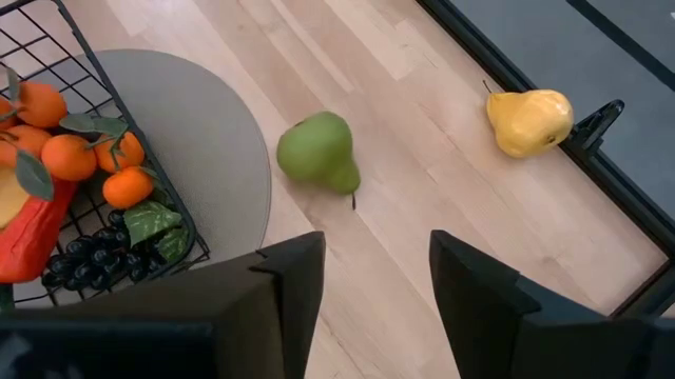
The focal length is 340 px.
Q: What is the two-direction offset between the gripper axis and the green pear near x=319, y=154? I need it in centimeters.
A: The gripper should go 3.2 centimeters to the left and 3.1 centimeters down.
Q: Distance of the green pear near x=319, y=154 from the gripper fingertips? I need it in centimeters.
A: approx 23.9 centimeters
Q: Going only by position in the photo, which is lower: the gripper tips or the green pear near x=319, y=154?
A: In the photo, the gripper tips appear lower than the green pear near x=319, y=154.
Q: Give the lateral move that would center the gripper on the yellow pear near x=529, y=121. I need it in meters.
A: About 0.186 meters to the right.
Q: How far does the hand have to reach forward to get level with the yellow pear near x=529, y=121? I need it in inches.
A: 10.2 inches.
